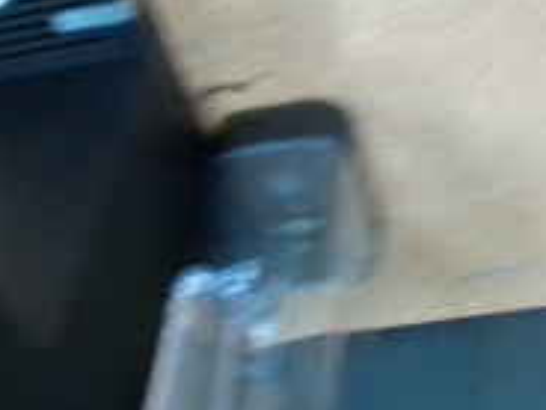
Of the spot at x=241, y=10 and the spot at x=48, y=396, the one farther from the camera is the spot at x=241, y=10.
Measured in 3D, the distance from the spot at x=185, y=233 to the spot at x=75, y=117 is eight centimetres.
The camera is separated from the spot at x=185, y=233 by forty-four centimetres.
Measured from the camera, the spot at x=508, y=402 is fifty-seven centimetres away.
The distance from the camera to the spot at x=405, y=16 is forty-four centimetres.
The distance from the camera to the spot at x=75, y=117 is forty-one centimetres.
